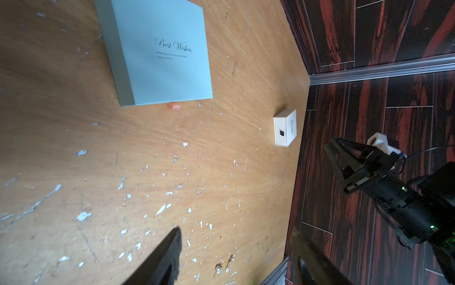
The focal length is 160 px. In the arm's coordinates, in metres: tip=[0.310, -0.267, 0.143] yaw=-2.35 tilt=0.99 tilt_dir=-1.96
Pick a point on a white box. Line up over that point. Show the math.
White box: at (285, 120)
Where the gripper would land: (130, 183)
Gap right in the picture ≈ 0.369 m
Gap up in the picture ≈ 0.058 m
Picture right, in the arm's axes = (cos(yaw), sin(yaw)) = (cos(-2.35), sin(-2.35)) = (-0.703, -0.711)
Picture up, in the arm's axes = (-sin(yaw), cos(yaw)) = (0.711, -0.703)
Move = gap right × picture right + gap up × picture up = 0.369 × (-0.703, -0.711) + 0.058 × (0.711, -0.703) = (-0.218, -0.303) m
New position = tip + move = (0.310, -0.267) + (-0.218, -0.303) = (0.092, -0.570) m
Length of the move = √((-0.218)² + (-0.303)²) = 0.373 m
Lined up already (within 0.02 m)? 0.373 ≥ 0.02, so no
